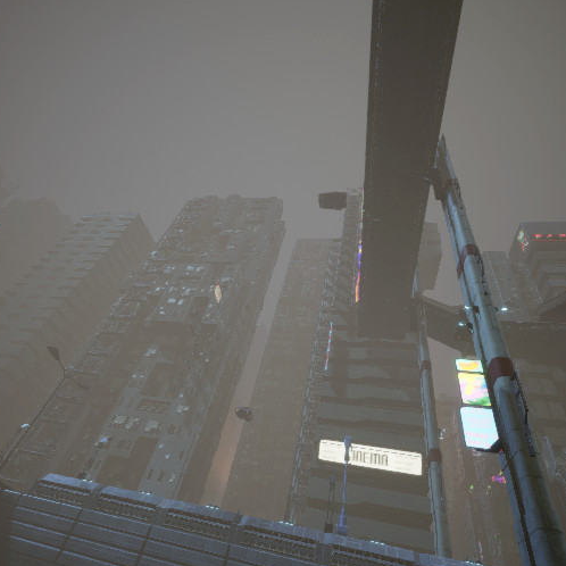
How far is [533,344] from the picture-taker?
4163 cm

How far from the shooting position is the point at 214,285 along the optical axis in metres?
62.6

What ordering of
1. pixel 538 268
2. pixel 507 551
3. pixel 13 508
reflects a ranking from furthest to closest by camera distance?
pixel 538 268 > pixel 507 551 > pixel 13 508

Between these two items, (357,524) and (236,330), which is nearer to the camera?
(357,524)

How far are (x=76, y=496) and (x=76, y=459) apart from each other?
66.1 ft

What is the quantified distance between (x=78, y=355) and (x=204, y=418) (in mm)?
26676

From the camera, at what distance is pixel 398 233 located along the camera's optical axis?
39140mm

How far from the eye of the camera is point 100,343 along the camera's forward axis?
5895 cm

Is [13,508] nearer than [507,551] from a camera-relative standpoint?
Yes

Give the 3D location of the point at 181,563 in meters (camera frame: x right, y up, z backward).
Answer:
(-6.77, -18.66, -22.15)

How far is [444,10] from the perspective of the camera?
27.7 metres

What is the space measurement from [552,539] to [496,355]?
25.0ft

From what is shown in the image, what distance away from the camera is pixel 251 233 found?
262ft

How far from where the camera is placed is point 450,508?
68.1 meters

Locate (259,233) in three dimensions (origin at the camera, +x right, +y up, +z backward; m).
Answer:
(-5.33, 10.31, -79.60)

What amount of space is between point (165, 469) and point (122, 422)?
10.3 meters

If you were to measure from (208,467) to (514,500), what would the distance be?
4390 cm

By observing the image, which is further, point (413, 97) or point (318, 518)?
point (318, 518)

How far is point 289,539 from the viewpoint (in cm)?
2321

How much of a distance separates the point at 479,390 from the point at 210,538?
20.0 metres

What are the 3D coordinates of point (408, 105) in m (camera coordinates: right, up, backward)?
(9.95, 14.13, -31.64)

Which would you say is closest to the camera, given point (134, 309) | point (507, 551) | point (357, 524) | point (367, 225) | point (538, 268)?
point (357, 524)

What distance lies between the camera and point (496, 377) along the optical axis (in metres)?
16.7
